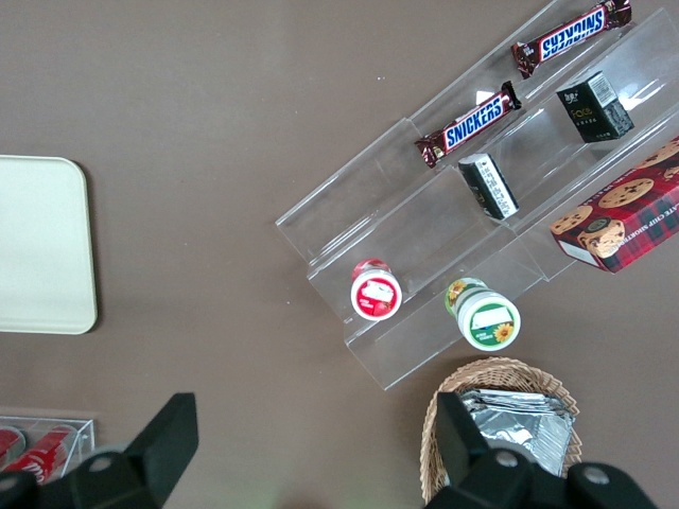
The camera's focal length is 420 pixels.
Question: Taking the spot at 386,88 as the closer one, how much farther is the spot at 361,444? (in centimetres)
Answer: I'd say 10 cm.

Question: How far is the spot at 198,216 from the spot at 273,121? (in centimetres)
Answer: The distance is about 17 cm.

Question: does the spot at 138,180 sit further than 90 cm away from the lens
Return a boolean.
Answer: false

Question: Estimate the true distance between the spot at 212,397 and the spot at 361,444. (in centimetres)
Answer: That's roughly 24 cm.

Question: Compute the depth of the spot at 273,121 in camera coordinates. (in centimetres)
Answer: Close to 57 cm.

